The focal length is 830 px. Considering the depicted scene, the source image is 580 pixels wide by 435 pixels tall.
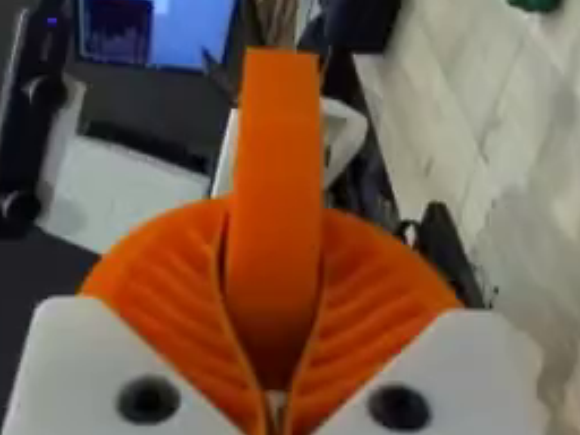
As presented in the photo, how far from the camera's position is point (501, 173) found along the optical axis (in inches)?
21.42

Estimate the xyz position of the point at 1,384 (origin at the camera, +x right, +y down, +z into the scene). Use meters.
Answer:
(-0.960, 0.553, 2.743)

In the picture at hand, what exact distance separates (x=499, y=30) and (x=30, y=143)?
1.085 ft

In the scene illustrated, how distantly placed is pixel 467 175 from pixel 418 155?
0.375ft

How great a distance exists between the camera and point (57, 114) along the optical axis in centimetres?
42.7

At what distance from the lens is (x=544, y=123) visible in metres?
0.497

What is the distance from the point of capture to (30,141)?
0.426 metres

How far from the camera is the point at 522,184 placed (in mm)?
513

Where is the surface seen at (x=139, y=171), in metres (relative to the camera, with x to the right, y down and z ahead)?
(-0.077, -0.024, 0.419)

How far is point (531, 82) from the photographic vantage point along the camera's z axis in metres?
0.520

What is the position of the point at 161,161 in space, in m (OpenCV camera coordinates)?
(-0.068, -0.030, 0.437)

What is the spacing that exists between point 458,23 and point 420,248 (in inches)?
7.05

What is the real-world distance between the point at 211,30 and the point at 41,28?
1.457 meters

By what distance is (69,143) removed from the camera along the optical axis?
427 mm

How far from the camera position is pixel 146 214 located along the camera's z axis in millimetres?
419

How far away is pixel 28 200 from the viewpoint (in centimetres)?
42.9
